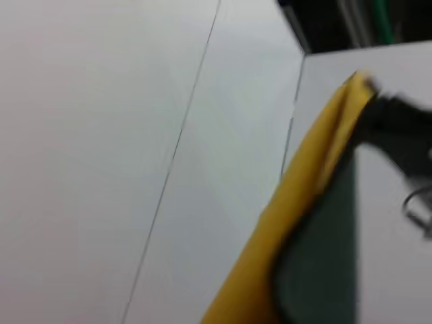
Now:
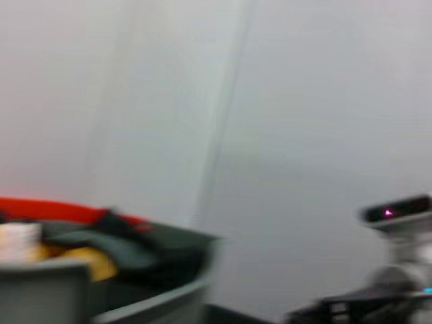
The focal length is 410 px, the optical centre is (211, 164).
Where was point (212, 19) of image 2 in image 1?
[268, 161]
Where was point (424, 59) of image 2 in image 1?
out of view
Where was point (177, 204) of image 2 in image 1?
out of view
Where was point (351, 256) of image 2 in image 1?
out of view
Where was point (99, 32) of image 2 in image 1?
[159, 172]
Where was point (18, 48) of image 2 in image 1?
[84, 184]
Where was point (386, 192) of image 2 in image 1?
out of view
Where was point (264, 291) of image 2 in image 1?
out of view
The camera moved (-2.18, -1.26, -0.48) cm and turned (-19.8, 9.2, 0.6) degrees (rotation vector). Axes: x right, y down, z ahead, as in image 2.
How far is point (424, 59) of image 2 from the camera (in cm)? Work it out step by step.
Same point in image 1: out of view, so can't triangulate
Depth by eye ≈ 84.9 cm
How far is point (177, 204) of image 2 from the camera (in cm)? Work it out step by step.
Same point in image 1: out of view, so can't triangulate
Depth by eye ≈ 92.0 cm
